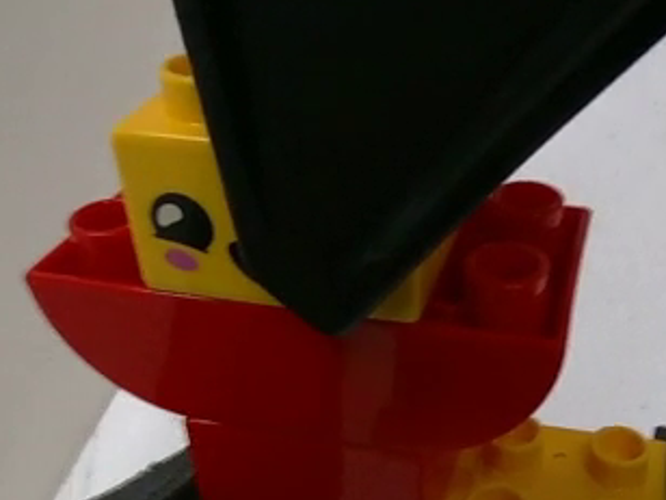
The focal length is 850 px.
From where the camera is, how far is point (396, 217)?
79mm

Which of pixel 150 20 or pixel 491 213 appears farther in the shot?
pixel 150 20

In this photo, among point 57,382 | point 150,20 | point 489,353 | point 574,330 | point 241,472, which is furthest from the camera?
point 57,382

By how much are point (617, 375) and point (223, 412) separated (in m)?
0.32

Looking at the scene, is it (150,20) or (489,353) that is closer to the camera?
(489,353)

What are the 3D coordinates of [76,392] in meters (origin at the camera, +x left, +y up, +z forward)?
(0.168, -0.097, 0.593)

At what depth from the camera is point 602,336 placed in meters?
0.40

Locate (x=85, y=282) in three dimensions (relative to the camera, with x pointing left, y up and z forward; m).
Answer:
(0.028, -0.004, 0.105)

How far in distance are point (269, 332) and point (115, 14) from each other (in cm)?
45.4

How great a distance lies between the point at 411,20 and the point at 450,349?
0.122 ft

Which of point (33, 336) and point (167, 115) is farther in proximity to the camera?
point (33, 336)

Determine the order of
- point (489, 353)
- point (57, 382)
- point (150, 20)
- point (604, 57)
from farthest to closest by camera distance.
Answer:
1. point (57, 382)
2. point (150, 20)
3. point (489, 353)
4. point (604, 57)

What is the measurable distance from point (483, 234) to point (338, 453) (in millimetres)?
33

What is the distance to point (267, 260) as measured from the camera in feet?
0.29

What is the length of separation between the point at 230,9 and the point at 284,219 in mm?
20

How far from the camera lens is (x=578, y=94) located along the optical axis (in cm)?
6.4

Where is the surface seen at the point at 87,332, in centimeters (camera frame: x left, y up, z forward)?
(2.9, -1.0, 10.9)

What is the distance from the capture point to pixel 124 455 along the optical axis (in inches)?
22.82

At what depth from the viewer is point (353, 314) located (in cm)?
8.6

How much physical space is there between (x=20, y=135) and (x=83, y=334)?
0.43 meters

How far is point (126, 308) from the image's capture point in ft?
0.34

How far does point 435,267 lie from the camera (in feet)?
0.31

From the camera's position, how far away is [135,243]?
10.0 centimetres
